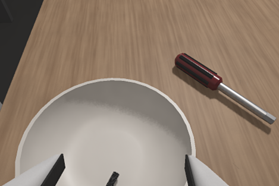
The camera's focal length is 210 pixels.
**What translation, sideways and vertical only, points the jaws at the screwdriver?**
8.9 centimeters to the right / 1.6 centimeters up

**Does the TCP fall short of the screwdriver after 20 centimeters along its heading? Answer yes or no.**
No

